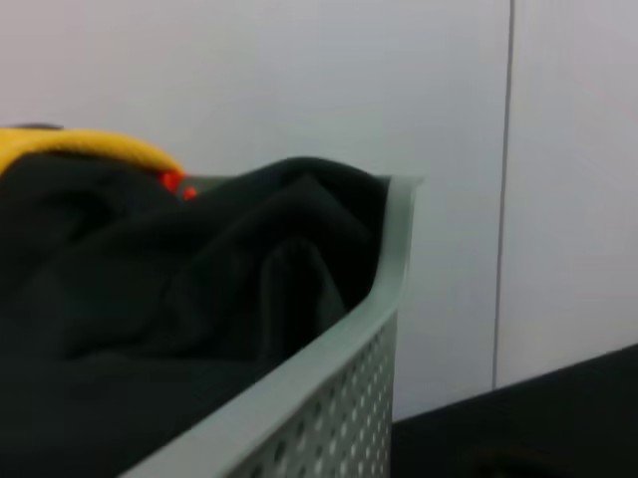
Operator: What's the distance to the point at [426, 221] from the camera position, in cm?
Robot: I'd estimate 54.3 centimeters.
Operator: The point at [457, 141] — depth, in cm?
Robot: The point at [457, 141] sits about 54.1 centimeters away.
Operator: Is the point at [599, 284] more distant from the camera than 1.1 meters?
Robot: No.
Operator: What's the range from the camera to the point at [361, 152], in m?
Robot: The point at [361, 152] sits about 0.503 meters away.
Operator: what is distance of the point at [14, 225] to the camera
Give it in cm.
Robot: I'd estimate 23.8 centimeters.
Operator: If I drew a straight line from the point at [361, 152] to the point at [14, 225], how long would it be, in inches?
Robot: Roughly 12.4 inches.
